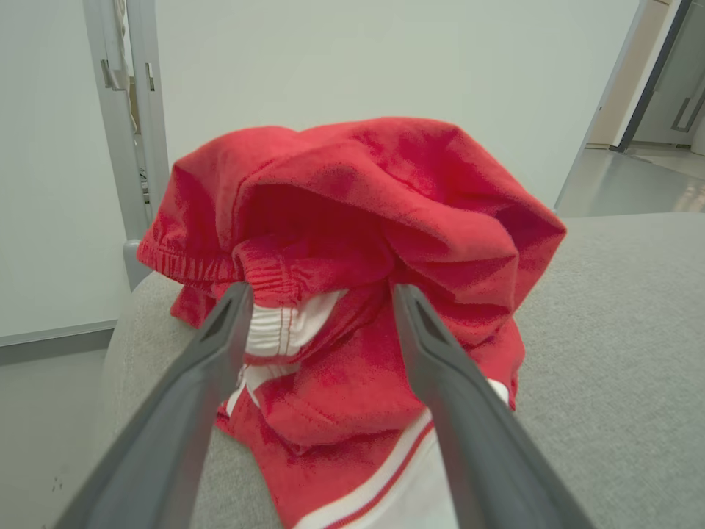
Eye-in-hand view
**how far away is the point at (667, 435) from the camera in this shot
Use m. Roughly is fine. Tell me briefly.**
Somewhere near 0.22 m.

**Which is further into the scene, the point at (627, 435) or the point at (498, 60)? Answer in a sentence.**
That would be the point at (498, 60).

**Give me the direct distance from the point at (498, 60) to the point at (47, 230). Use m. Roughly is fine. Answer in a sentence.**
It's about 0.84 m.

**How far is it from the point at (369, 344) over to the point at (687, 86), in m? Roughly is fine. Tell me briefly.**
4.63 m

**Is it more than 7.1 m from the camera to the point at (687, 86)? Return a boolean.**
false

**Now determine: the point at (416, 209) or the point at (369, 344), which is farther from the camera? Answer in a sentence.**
That's the point at (369, 344).

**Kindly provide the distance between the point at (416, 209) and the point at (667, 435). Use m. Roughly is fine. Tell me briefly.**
Estimated: 0.22 m.

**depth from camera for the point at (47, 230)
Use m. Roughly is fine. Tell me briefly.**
Approximately 0.49 m.

